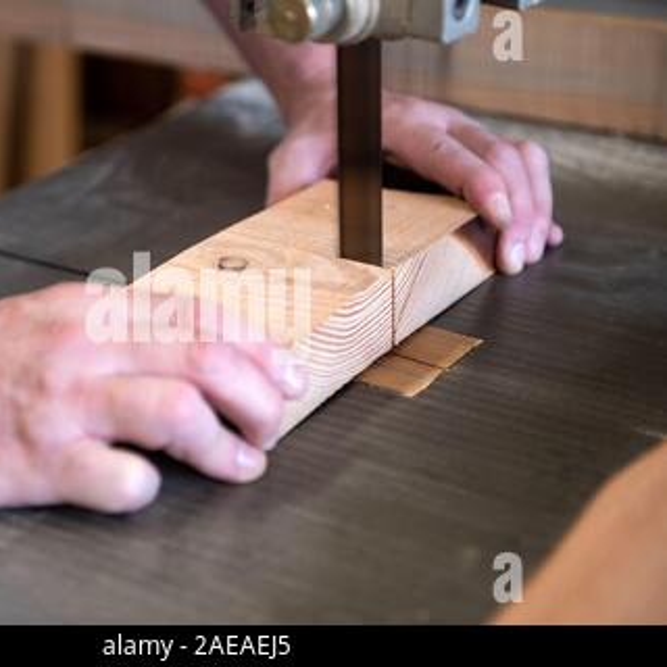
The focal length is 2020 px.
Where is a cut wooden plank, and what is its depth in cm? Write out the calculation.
Pixel: (332, 286)
Edge pixels: (136, 286), (490, 265)
Apparent span = sqrt((490 - 136)^2 + (286 - 265)^2) = 355 px
Physical span ≈ 18.0 cm
Depth = focal length * physical span / apparent span = 2020 * 18.0 / 355 = 102.4 cm
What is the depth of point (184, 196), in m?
1.260
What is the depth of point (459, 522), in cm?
90.2
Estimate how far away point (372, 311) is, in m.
1.007
